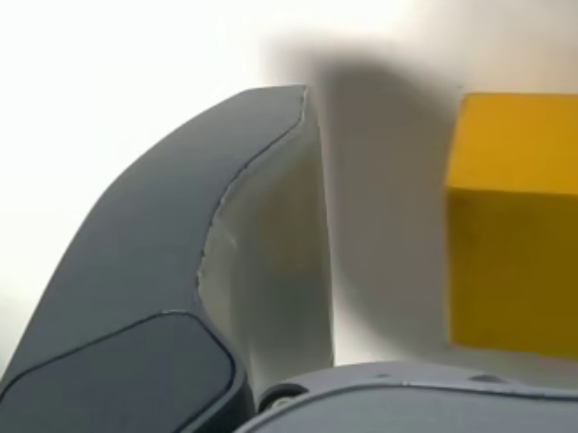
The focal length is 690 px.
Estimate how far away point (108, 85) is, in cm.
18.5
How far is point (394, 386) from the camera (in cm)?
6.1
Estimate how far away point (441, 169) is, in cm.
16.9
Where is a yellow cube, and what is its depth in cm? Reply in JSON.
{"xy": [561, 224], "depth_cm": 11.7}
